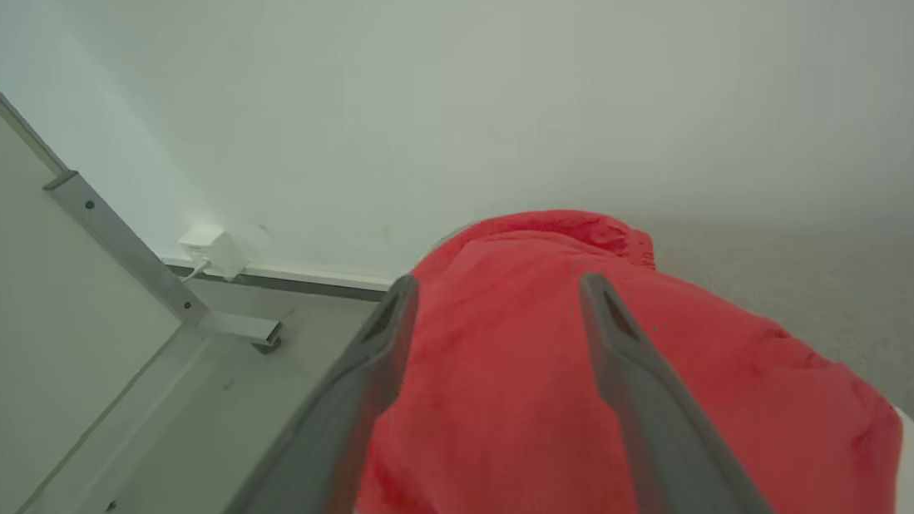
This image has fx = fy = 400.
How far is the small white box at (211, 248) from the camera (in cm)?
73.0
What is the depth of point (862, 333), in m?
0.235
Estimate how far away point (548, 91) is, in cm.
42.3
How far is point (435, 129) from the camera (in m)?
0.482
